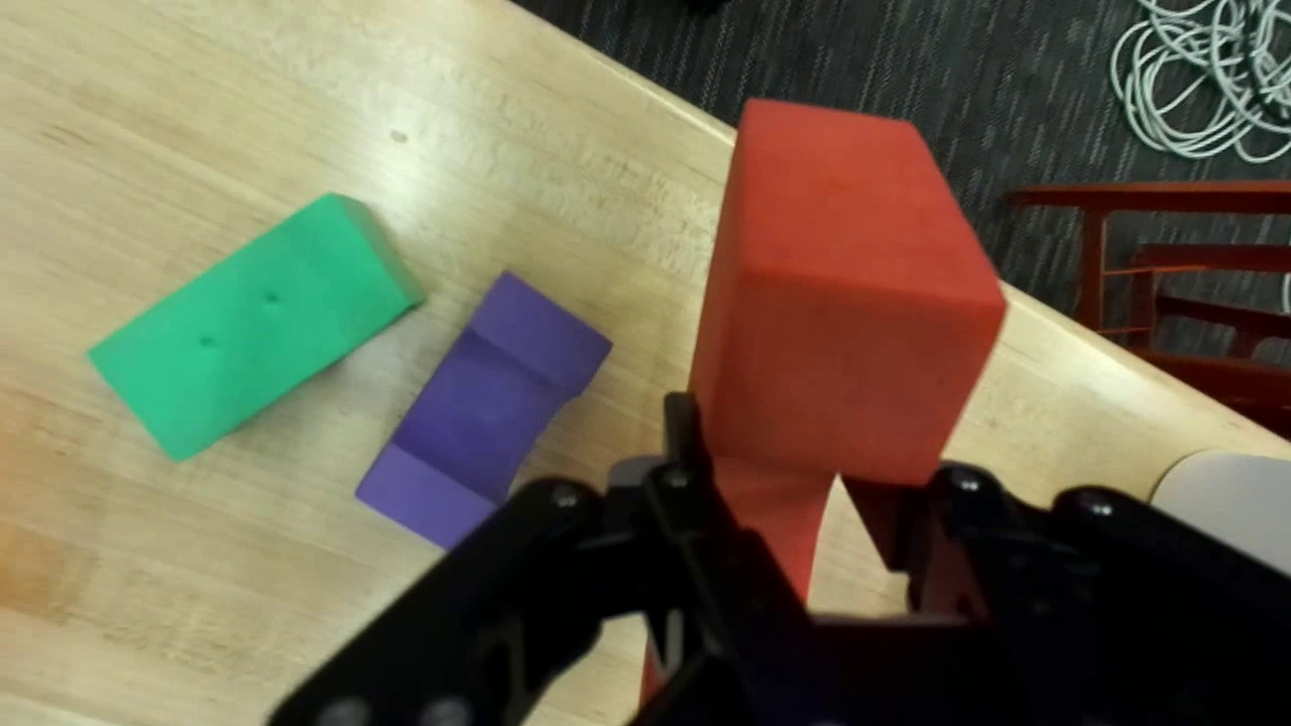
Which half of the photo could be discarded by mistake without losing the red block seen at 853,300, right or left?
Left.
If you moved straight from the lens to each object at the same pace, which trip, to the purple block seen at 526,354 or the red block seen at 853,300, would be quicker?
The red block.
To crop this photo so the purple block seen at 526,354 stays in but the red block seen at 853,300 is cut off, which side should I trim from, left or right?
Right.
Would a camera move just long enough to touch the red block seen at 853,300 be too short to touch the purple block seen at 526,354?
Yes.
